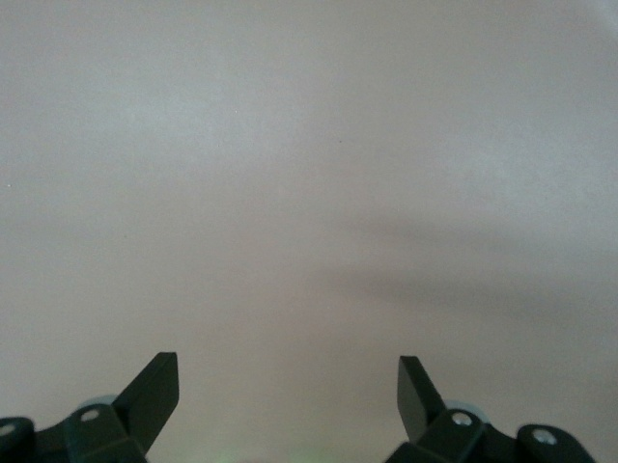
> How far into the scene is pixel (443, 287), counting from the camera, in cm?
61.8 cm
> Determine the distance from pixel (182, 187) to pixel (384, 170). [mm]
321 mm
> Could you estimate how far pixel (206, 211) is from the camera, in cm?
60.1 cm
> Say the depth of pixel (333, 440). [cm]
66.7 cm
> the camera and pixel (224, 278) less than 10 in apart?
no
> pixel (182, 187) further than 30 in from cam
no
